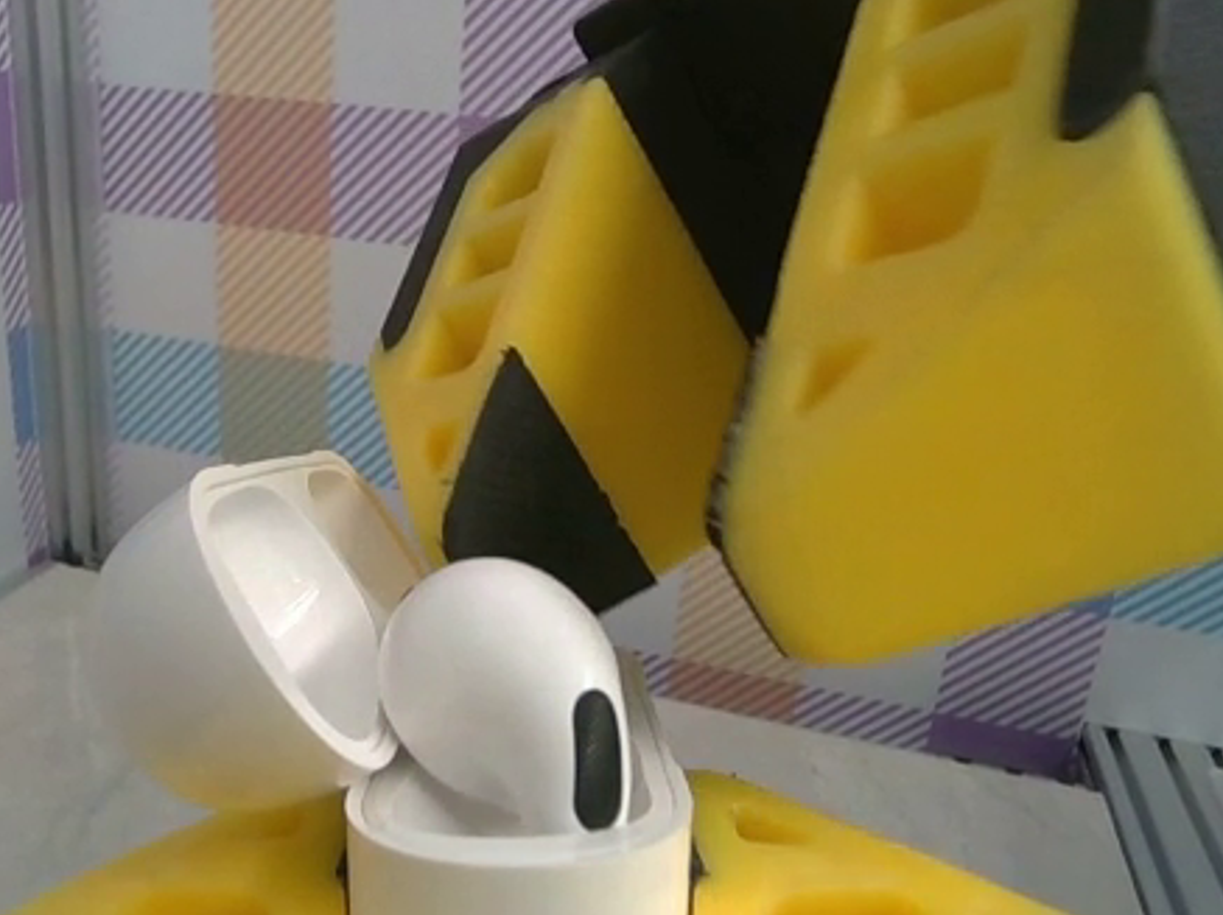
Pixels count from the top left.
(1) Which side of the earbud is the lid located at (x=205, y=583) on in the image, left or right?
Solution: Left
(2) In the robot's view, is the earbud narrower than 3 centimeters?
Solution: Yes
